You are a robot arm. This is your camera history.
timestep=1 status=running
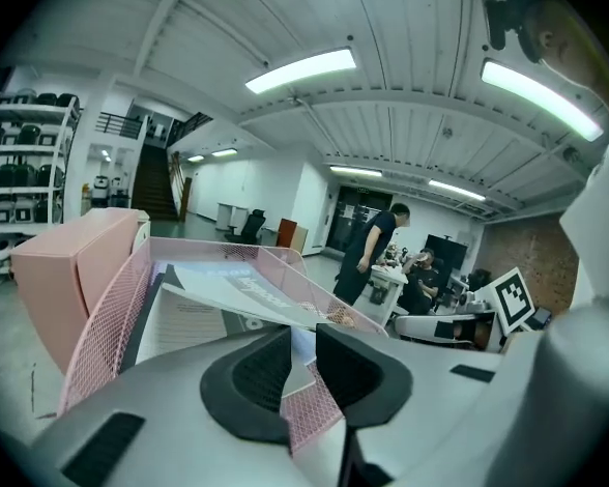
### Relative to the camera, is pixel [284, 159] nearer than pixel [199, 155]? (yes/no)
yes

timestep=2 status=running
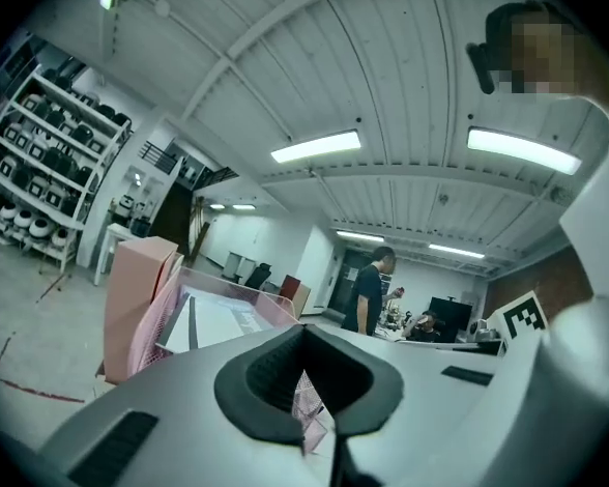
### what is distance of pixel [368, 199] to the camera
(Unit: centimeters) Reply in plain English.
The distance between the lens and pixel [368, 199] is 281 cm.

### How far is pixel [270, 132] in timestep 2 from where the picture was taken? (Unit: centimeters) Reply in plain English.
The z-distance from the camera to pixel [270, 132] in timestep 2 is 201 cm.

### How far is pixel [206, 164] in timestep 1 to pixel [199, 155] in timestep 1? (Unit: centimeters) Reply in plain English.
A straight line from pixel [206, 164] in timestep 1 to pixel [199, 155] in timestep 1 would be 53 cm long.

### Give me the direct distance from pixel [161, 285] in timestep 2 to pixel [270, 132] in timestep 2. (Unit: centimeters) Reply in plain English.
The Euclidean distance from pixel [161, 285] in timestep 2 to pixel [270, 132] in timestep 2 measures 254 cm.

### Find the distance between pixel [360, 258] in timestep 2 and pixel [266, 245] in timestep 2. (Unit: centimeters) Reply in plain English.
The real-world distance between pixel [360, 258] in timestep 2 and pixel [266, 245] in timestep 2 is approximately 297 cm.

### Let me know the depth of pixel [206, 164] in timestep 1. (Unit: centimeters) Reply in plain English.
By my estimate, pixel [206, 164] in timestep 1 is 470 cm from the camera.

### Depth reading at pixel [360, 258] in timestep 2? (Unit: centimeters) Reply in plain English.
Looking through the camera, pixel [360, 258] in timestep 2 is about 486 cm away.

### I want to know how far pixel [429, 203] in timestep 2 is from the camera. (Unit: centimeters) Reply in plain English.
In camera coordinates, pixel [429, 203] in timestep 2 has a depth of 219 cm.

